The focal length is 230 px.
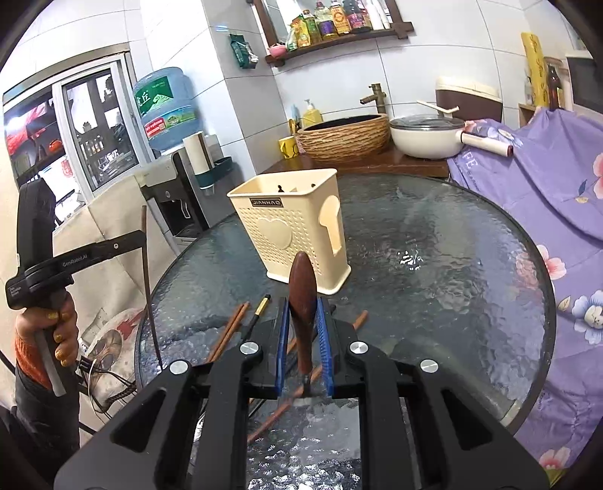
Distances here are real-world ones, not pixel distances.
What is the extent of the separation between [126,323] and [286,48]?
4.409ft

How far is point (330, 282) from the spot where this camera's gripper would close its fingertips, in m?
0.19

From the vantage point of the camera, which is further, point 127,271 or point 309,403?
point 127,271

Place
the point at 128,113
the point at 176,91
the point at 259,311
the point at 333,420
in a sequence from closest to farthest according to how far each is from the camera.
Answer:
the point at 333,420, the point at 259,311, the point at 176,91, the point at 128,113

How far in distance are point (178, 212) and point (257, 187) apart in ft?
2.97

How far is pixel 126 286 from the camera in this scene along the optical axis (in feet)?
2.95

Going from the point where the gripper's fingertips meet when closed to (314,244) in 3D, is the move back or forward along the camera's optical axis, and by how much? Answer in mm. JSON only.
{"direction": "forward", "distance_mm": 145}

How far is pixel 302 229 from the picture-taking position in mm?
266

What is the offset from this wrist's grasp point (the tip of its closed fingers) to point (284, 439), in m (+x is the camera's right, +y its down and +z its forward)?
(-0.018, 0.156, 0.038)

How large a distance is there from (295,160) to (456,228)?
86.2 centimetres

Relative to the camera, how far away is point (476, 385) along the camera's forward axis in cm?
14.9

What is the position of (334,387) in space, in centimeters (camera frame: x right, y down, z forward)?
(1.0, 4.4, 6.1)

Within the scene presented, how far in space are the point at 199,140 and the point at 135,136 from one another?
1.693 feet

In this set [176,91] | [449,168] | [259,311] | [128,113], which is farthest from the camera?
[128,113]

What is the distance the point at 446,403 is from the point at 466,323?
229 mm

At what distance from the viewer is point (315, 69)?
37.46 inches

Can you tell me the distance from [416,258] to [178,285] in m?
0.46

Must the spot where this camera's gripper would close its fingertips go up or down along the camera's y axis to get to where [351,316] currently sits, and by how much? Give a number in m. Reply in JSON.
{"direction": "down", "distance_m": 0.056}

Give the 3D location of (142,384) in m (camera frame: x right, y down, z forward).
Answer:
(-0.239, 0.213, 0.238)

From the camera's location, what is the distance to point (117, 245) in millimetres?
182

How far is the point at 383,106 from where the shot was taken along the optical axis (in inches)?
34.79

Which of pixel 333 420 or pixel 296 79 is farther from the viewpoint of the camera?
pixel 296 79

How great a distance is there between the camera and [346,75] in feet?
3.01

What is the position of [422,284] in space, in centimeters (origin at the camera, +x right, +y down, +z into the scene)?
(16.6, 5.7, 28.4)

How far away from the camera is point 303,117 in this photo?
1.08 meters

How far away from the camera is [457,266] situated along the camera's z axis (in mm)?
287

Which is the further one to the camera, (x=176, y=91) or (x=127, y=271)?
(x=127, y=271)
